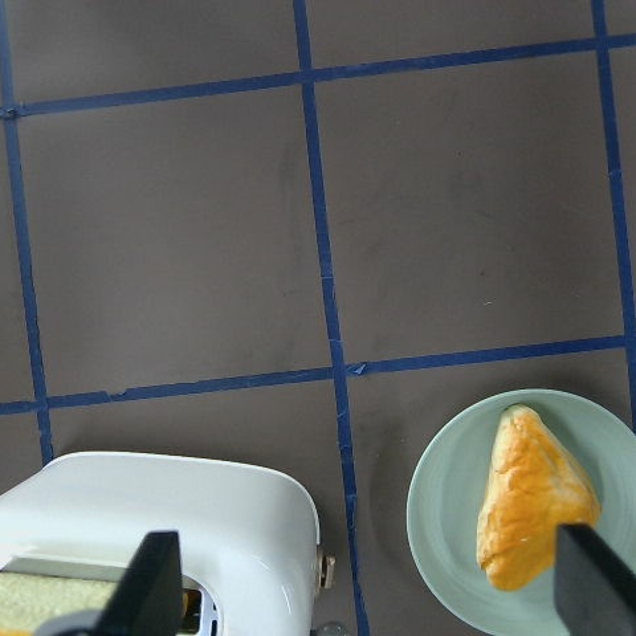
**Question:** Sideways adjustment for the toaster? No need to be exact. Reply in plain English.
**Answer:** It's 49 mm to the left.

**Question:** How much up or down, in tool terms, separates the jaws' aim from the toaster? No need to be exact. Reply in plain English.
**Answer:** Around 98 mm down, I think.

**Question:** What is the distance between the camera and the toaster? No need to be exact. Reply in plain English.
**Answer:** 348 mm.

